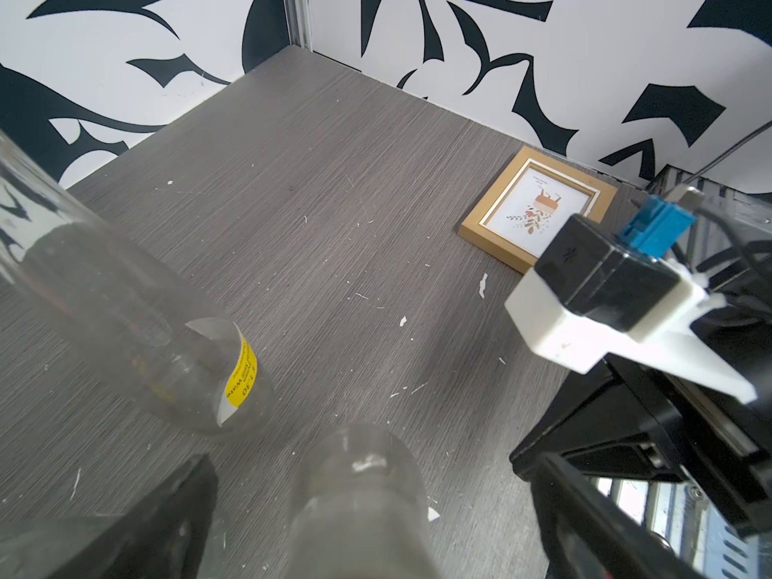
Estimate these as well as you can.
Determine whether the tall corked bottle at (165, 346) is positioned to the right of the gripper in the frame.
no

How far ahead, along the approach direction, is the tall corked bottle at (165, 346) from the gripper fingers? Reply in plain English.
Moving straight along its axis, the tool tip reaches the level of the tall corked bottle at (165, 346) after 8.3cm.

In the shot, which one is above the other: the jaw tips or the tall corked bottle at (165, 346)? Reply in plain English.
In the shot, the tall corked bottle at (165, 346) is above the jaw tips.

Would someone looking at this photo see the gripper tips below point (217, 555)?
No.

